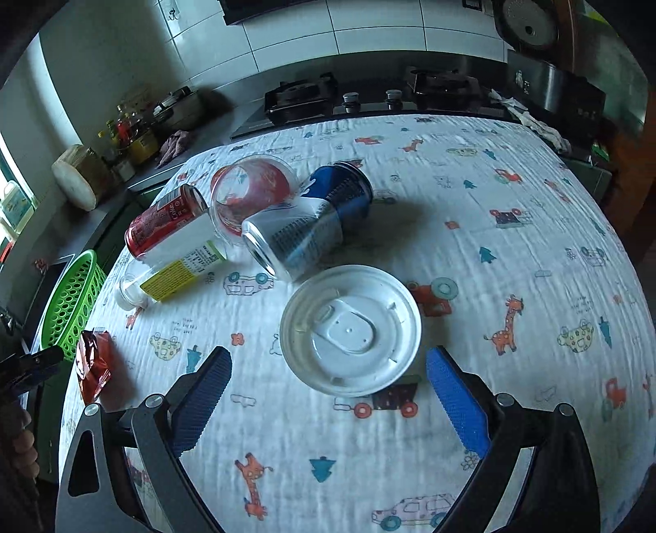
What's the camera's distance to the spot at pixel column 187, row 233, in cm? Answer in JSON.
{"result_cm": 25.6}
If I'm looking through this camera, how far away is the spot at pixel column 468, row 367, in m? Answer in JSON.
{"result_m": 0.146}
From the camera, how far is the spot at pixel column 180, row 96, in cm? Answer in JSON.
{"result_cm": 65.0}
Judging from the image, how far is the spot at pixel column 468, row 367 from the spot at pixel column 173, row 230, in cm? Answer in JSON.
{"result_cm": 32.3}
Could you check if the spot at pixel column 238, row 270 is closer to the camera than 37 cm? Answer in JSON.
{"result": true}
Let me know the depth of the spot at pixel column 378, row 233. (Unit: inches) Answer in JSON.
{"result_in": 9.1}
